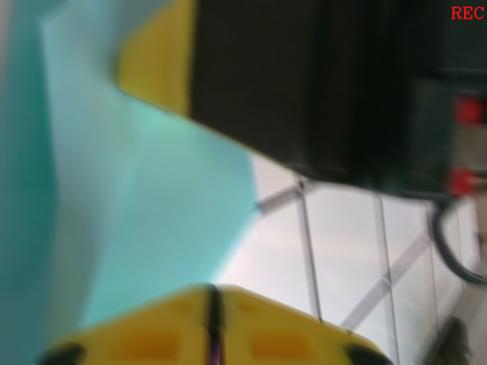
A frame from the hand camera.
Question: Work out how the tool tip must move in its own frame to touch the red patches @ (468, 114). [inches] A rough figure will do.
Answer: right: 2, up: 2, forward: 0

